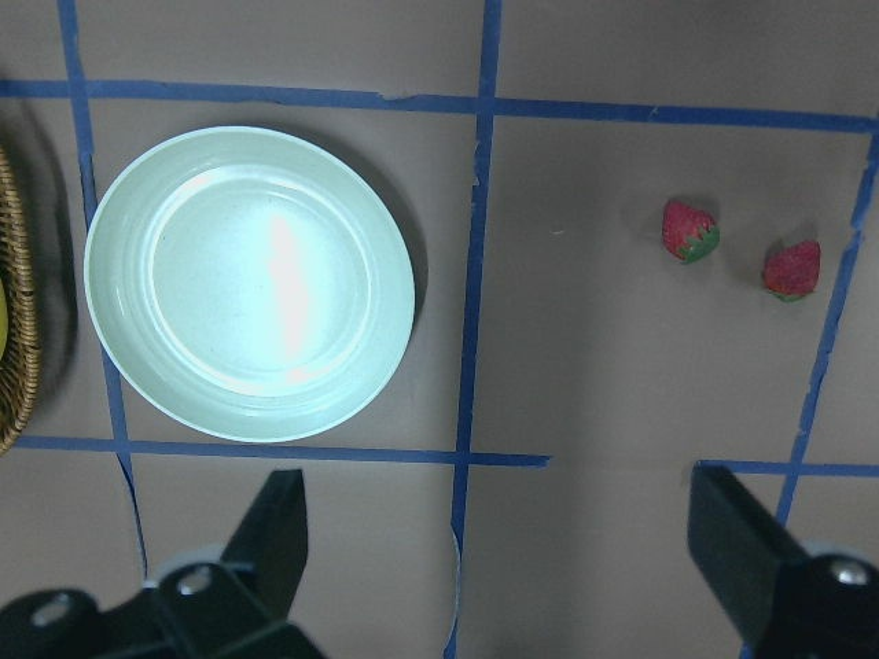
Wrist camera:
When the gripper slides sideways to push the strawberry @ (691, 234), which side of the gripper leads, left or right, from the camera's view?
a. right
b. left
a.
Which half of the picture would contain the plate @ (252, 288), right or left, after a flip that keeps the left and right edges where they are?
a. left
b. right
a.
